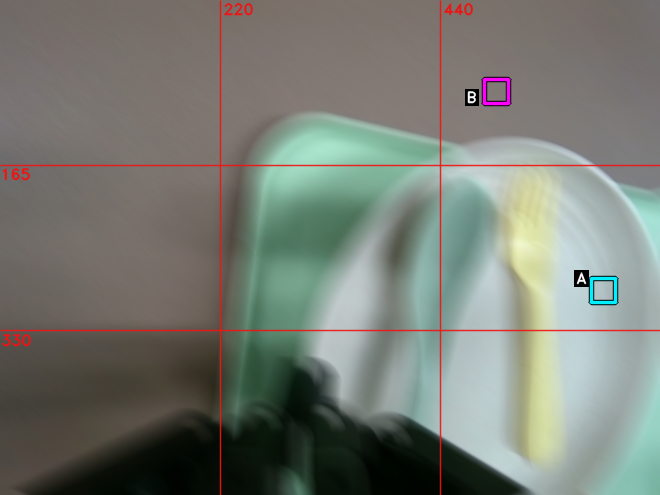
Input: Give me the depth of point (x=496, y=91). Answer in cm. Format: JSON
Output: {"estimate_cm": 21.9}
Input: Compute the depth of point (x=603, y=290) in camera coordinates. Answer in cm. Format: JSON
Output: {"estimate_cm": 20.1}
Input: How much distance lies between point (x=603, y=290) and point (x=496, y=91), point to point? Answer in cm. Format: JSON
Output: {"estimate_cm": 11.9}
